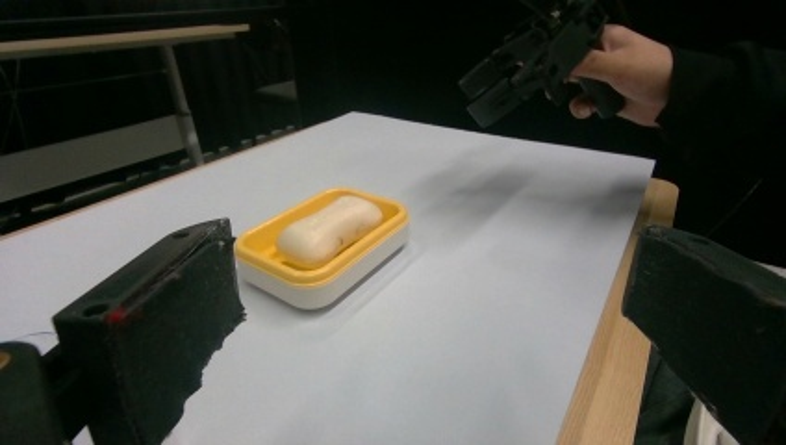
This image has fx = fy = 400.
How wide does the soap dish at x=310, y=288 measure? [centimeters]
It's about 13.5 centimeters across.

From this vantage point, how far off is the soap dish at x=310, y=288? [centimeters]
26.8 centimeters.

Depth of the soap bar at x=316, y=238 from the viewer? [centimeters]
Depth: 30.0 centimeters.

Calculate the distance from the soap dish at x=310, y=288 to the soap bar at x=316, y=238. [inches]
It's about 1.8 inches.

